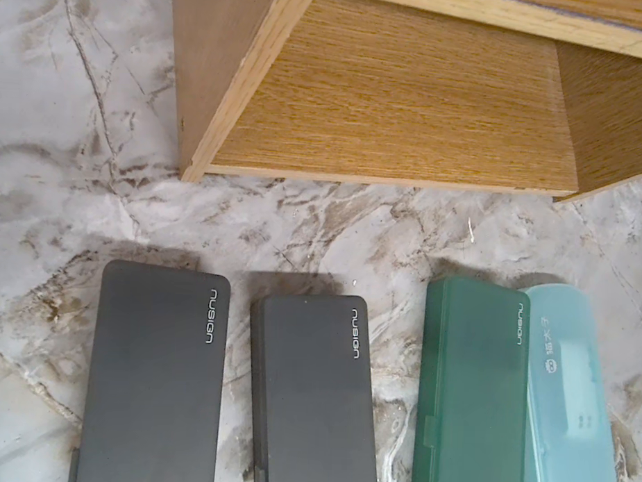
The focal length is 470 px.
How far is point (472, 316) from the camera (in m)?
0.311
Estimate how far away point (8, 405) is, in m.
0.238
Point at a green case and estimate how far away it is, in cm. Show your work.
Pixel: (474, 349)
Endpoints: (415, 444), (523, 453)
Apparent size = √((523 − 415)² + (453 − 444)²) = 108 px
Physical size ≈ 7.4 cm
Depth = focal length × physical size ÷ apparent size = 470 × 7.4 ÷ 108 = 32.2 cm
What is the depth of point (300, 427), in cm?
26.0
